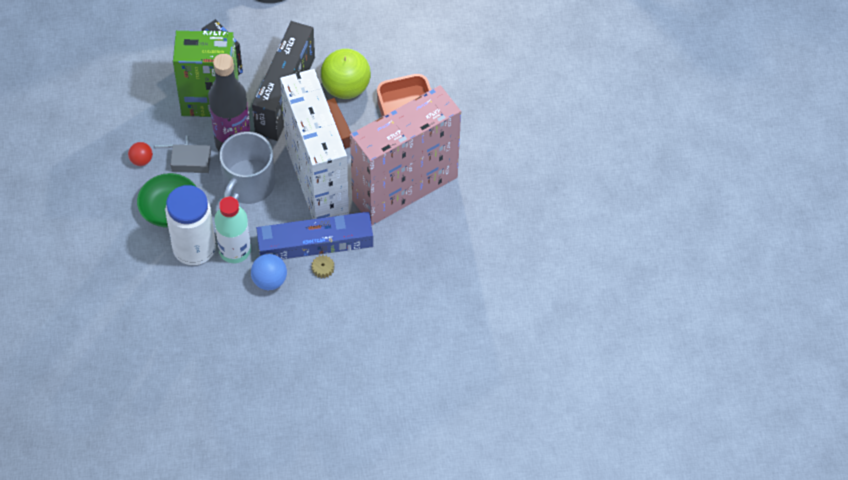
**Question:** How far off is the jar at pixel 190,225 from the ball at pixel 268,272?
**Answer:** Approx. 0.14 m.

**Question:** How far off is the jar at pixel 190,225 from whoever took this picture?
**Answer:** Approx. 3.22 m.

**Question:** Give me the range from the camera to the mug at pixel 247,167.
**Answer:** Approx. 3.41 m.

